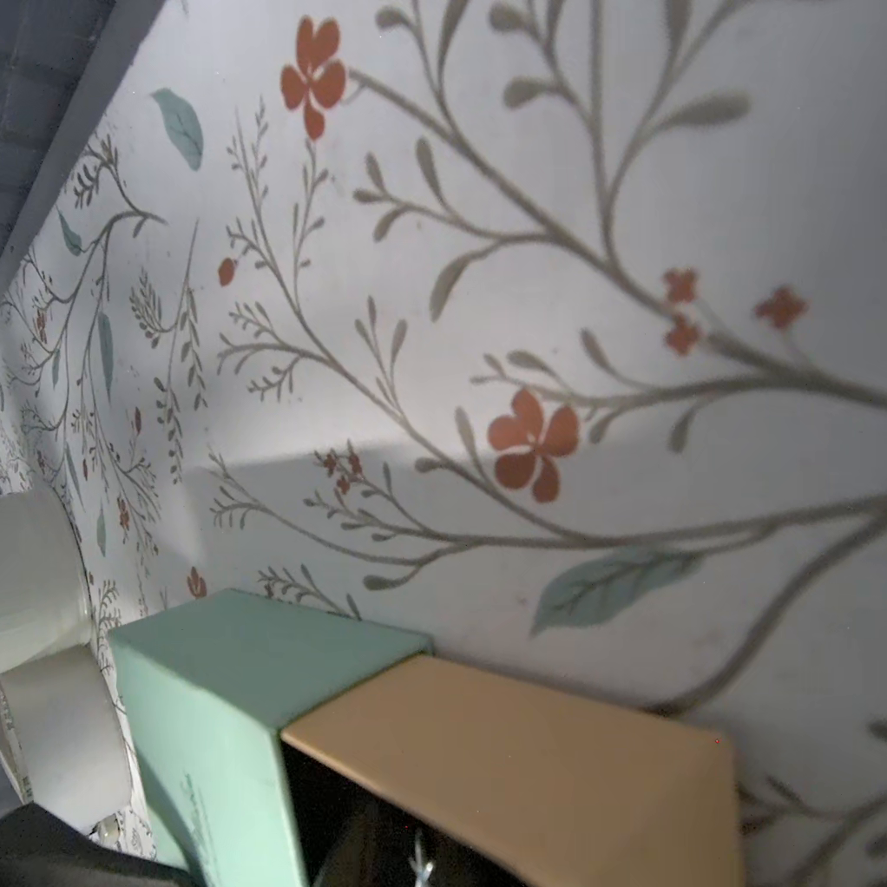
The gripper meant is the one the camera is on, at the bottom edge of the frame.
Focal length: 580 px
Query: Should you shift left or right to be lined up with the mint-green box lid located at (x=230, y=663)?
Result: I'd say left.
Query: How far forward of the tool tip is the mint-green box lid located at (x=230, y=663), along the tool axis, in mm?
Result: Close to 31 mm.
